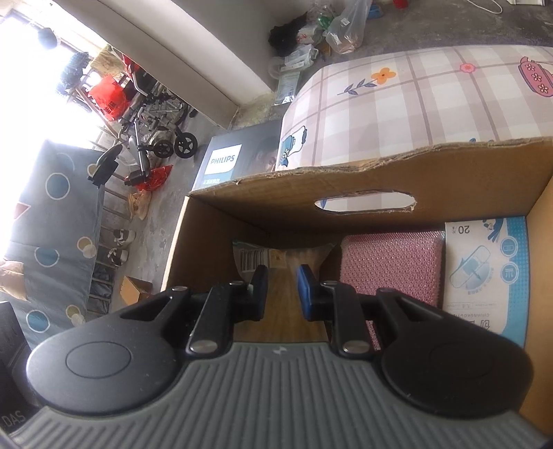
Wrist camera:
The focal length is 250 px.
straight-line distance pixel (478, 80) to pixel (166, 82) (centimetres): 133.6
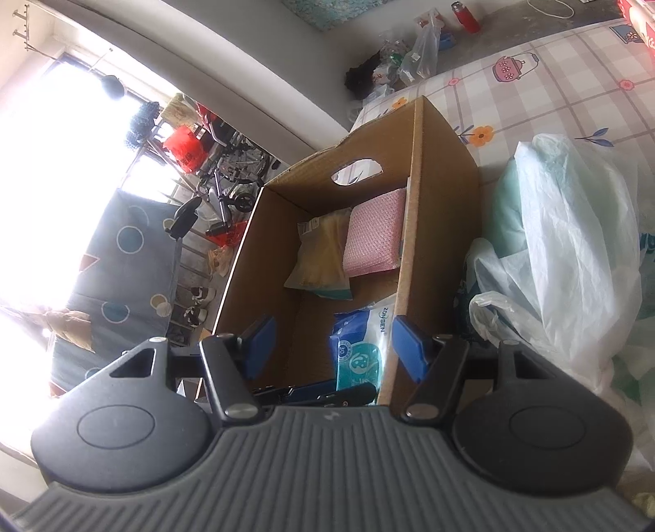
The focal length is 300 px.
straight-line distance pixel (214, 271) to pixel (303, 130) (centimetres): 126.0
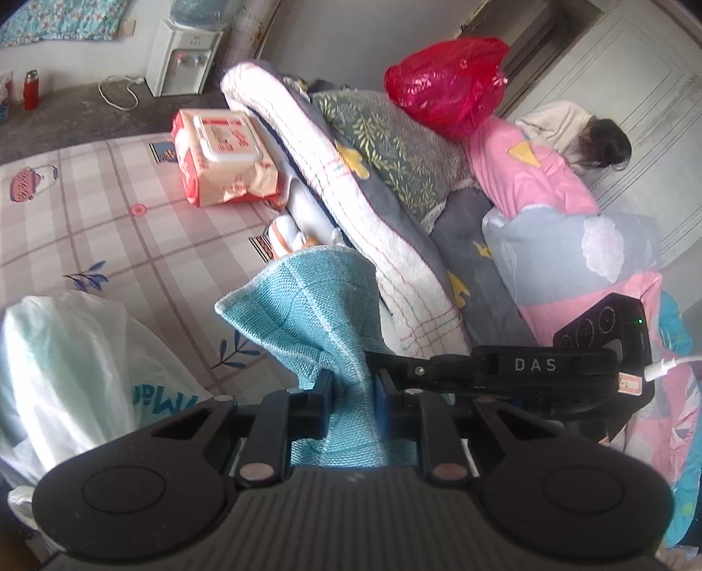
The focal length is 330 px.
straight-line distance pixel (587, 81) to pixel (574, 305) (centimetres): 190.0
